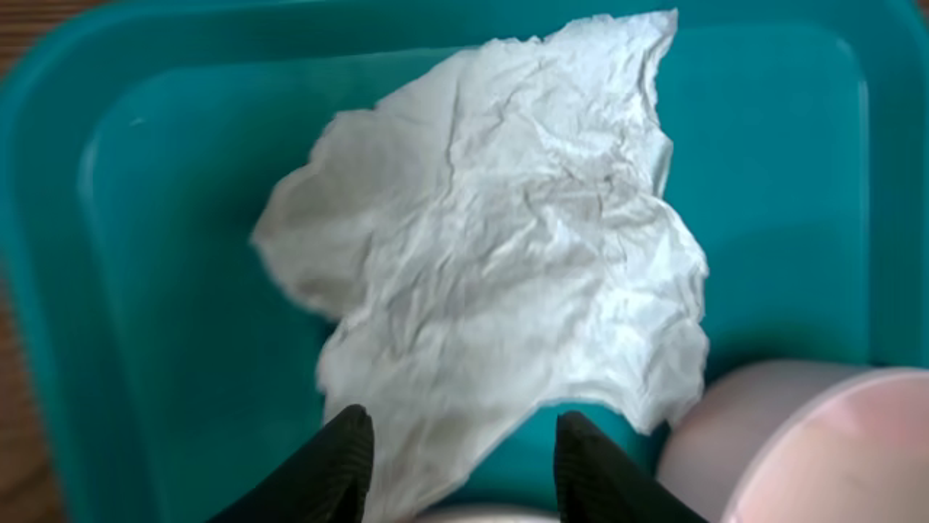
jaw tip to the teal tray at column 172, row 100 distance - 4.8 inches
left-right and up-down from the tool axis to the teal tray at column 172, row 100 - left by 3.3 inches, up by 2.2 inches
